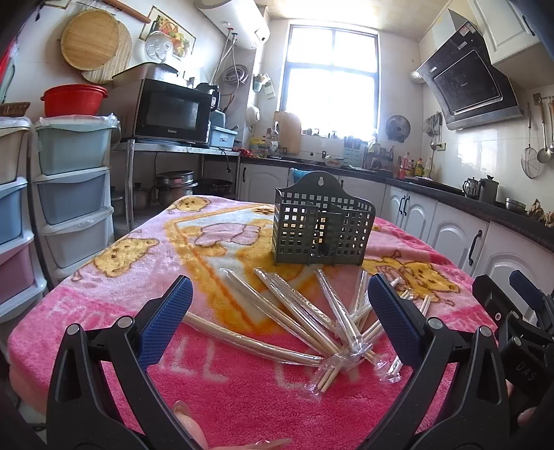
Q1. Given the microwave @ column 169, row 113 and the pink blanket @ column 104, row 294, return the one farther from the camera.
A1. the microwave

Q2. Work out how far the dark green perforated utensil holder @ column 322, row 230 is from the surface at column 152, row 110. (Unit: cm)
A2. 82.1 cm

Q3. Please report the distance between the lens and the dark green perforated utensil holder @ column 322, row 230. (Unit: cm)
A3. 36.5 cm

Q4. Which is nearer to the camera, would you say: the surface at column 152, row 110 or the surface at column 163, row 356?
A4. the surface at column 163, row 356

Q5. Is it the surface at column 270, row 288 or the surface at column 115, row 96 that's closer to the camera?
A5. the surface at column 270, row 288

